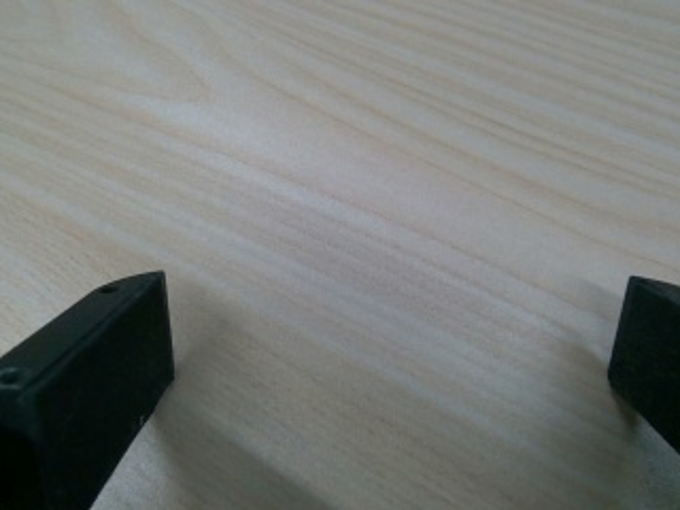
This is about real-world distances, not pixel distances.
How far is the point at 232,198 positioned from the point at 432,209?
0.05 meters

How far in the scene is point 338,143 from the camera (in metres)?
0.13

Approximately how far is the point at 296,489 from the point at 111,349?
49 mm

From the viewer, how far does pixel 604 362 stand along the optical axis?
103 mm

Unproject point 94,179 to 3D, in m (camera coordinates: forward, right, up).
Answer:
(0.124, -0.066, 0.020)

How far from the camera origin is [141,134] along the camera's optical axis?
13.0cm

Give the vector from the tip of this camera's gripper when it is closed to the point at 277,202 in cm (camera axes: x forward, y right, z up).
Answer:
(0.8, -2.6, 2.0)

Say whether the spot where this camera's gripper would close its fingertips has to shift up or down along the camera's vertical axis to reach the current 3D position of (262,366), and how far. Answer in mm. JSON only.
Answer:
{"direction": "down", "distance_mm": 18}

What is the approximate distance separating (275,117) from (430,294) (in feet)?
0.22

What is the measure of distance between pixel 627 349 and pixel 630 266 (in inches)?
1.52

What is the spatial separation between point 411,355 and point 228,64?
103 mm

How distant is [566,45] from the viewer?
14.5cm

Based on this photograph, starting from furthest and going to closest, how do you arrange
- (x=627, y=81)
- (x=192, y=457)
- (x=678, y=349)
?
(x=627, y=81)
(x=192, y=457)
(x=678, y=349)

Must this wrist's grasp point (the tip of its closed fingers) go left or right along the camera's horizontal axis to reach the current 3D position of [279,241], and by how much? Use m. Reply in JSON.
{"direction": "left", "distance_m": 0.025}

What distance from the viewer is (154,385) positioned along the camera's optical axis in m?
0.08

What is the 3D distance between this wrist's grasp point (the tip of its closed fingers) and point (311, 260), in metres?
0.02

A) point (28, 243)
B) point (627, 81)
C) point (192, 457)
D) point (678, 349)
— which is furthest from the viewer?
point (627, 81)

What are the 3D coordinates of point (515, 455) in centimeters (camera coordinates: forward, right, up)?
(9.5, 3.6, -4.2)

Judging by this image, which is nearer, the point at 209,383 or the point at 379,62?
the point at 209,383

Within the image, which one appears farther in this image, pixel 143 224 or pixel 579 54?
pixel 579 54

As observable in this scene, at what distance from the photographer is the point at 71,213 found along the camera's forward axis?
11.9cm

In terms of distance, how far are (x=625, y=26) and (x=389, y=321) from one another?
0.419ft

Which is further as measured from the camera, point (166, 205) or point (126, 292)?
point (166, 205)

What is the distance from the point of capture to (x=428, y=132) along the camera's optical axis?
13.0 cm

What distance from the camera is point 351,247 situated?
115 millimetres

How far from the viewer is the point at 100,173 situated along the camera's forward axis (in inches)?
4.91

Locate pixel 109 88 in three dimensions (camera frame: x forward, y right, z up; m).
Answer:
(0.138, -0.069, 0.050)
